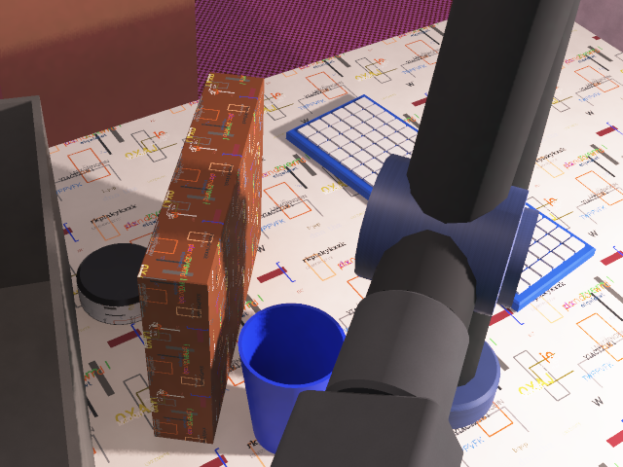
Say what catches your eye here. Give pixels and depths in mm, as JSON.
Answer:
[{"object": "box", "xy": [203, 259], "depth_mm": 683}]

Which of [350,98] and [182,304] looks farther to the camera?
[350,98]

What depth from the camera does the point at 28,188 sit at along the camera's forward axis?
843 mm

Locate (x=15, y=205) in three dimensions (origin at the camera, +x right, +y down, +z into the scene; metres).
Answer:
(-0.272, -0.025, 0.852)

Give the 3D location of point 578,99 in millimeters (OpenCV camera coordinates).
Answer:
(350, -175, 1215)

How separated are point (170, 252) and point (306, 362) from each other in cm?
18.5

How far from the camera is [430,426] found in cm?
44.2

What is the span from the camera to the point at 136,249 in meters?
0.921

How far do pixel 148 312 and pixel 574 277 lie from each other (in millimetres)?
489

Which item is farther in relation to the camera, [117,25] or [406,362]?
[117,25]

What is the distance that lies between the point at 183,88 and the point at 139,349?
145.9cm

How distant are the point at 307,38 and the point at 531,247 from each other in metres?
2.171

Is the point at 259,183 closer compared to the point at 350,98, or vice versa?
the point at 259,183

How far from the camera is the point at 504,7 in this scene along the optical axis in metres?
0.460

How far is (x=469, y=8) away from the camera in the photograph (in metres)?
0.472

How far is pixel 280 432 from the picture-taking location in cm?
76.7

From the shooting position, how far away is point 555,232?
100.0 centimetres

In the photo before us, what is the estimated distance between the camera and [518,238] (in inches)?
27.36
